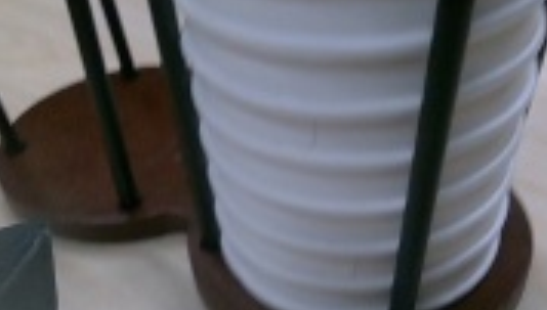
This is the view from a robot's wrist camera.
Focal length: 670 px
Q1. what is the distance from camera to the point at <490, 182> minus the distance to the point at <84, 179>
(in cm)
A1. -7.7 cm

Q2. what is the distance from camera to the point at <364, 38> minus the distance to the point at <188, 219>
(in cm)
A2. -9.4 cm

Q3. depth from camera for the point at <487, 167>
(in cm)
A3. 15.9 cm

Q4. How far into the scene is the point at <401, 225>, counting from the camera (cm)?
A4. 15.5 cm

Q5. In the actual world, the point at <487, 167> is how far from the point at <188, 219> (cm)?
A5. 10.1 cm

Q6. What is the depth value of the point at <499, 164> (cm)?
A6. 16.1 cm

